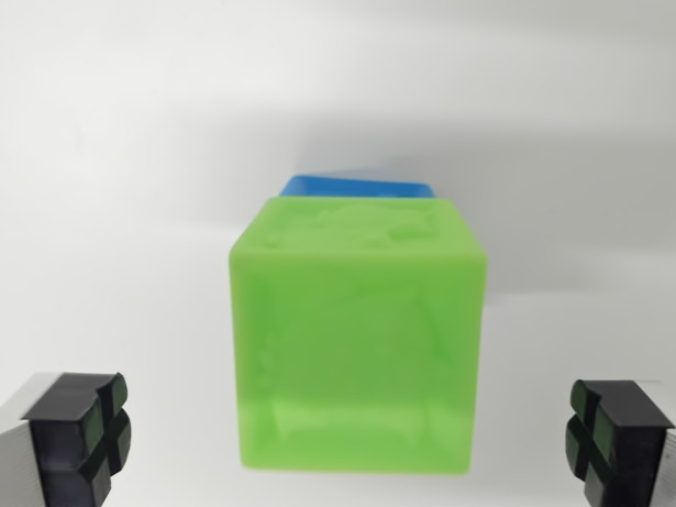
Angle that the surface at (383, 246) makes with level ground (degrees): 89 degrees
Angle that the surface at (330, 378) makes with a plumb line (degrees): 87 degrees
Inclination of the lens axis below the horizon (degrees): 72 degrees
